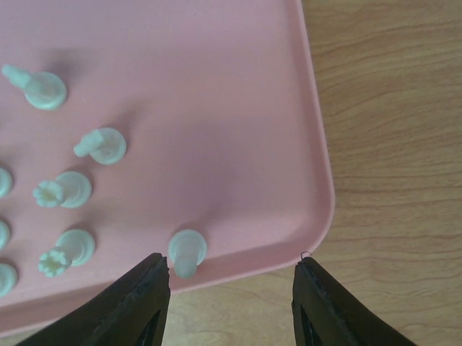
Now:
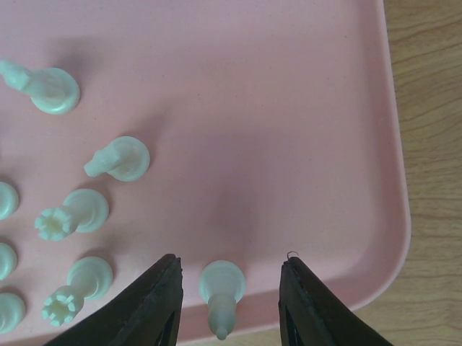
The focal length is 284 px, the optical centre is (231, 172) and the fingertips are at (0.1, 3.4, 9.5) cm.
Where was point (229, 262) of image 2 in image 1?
[194, 231]
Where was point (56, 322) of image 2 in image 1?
[50, 274]
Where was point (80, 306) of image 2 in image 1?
[70, 262]
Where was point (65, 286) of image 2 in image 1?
[56, 247]
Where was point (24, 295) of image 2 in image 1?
[16, 265]
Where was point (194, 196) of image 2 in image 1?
[164, 176]
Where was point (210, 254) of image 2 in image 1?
[178, 224]
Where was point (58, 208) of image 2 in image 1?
[51, 182]
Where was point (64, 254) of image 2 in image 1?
[52, 228]
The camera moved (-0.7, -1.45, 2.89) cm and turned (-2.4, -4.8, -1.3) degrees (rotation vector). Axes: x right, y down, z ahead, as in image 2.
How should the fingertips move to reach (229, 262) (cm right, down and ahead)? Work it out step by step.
In image 1: (194, 231)
Lens distortion: small
With the camera's turn undone = (194, 231) rotated by (2.4, 4.8, 1.3) degrees = (217, 218)
Disparity in y = 218 - 262 = -44 px
Pixels from centre = 218 - 172 = 46 px
Depth = (focal length · move down - pixels from centre · move ahead) / disparity = (284 · (-1.45) - 46 · 2.89) / (-44) = (-411.8 - 132.94) / (-44) = -544.74 / (-44) = 12.4 cm
Right of the camera = (x - centre x) · depth / focal length = (229 - 231) · 12.4 / 284 = -0.1 cm
Down from the camera = (y - centre y) · depth / focal length = (262 - 172) · 12.4 / 284 = 3.9 cm
From the fingertips = (right, down, depth) - fingertips = (-0.1, 3.9, 12.4) - (0.1, 3.4, 9.5) = (-0.2, 0.5, 2.9) cm
Between the fingers? no
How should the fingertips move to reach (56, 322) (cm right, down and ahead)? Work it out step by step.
In image 1: (50, 274)
Lens distortion: small
With the camera's turn undone = (50, 274) rotated by (2.4, 4.8, 1.3) degrees = (82, 253)
Disparity in y = 253 - 322 = -69 px
Pixels from centre = 253 - 172 = 81 px
Depth = (focal length · move down - pixels from centre · move ahead) / disparity = (284 · (-1.45) - 81 · 2.89) / (-69) = (-411.8 - 234.09) / (-69) = -645.89 / (-69) = 9.4 cm
Right of the camera = (x - centre x) · depth / focal length = (56 - 231) · 9.4 / 284 = -5.8 cm
Down from the camera = (y - centre y) · depth / focal length = (322 - 172) · 9.4 / 284 = 5.0 cm
From the fingertips = (right, down, depth) - fingertips = (-5.8, 5.0, 9.4) - (0.1, 3.4, 9.5) = (-5.9, 1.6, -0.1) cm
Between the fingers? no
